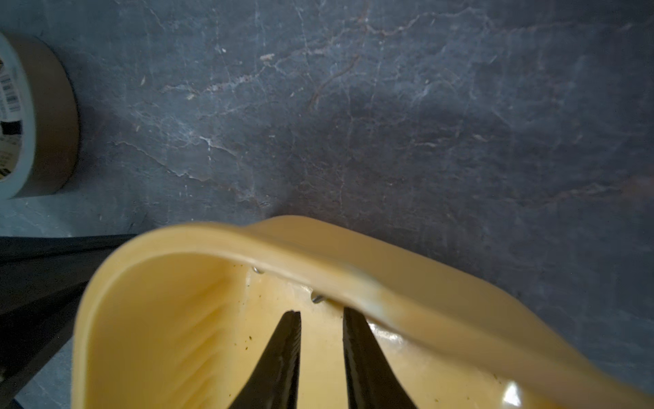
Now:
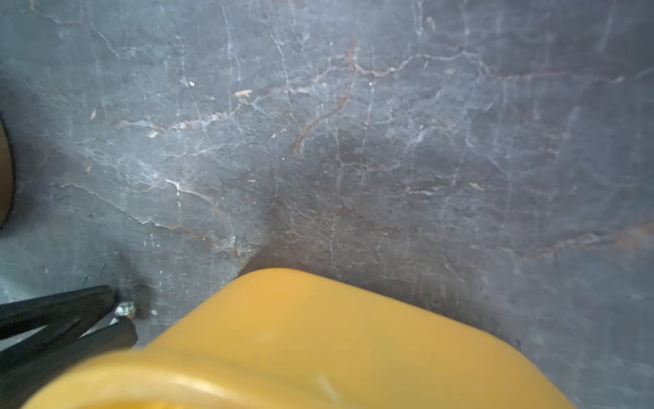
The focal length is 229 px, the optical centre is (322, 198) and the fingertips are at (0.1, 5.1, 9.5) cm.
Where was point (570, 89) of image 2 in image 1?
[576, 38]
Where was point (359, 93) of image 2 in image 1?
[369, 52]
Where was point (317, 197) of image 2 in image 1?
[329, 150]
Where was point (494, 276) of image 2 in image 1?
[495, 226]
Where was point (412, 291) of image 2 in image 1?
[415, 240]
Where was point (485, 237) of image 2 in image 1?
[487, 187]
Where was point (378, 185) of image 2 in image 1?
[385, 138]
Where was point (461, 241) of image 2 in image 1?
[463, 191]
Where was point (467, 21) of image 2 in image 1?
out of view
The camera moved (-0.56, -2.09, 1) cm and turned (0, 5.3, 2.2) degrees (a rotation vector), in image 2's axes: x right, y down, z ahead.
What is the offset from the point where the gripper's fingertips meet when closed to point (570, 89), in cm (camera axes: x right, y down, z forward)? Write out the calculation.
In image 1: (576, 38)
Lens distortion: small, but non-square pixels can throw off triangulation
Estimated depth ≈ 7.9 cm
Right of the camera ≈ 8.6 cm
Down from the camera ≈ -3.5 cm
From the fingertips = (right, down, depth) - fingertips = (8.6, -3.5, 7.9) - (0.1, 5.1, 9.5) = (8.5, -8.6, -1.6) cm
Would the fingertips close on that exact spot? no
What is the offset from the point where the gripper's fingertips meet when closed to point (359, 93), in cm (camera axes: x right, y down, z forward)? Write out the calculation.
In image 1: (369, 52)
Lens distortion: small, but non-square pixels can throw off triangulation
Estimated depth ≈ 9.0 cm
Right of the camera ≈ 1.5 cm
Down from the camera ≈ -3.9 cm
From the fingertips = (right, down, depth) - fingertips = (1.5, -3.9, 9.0) - (0.1, 5.1, 9.5) = (1.4, -9.0, -0.5) cm
Would the fingertips close on that exact spot? no
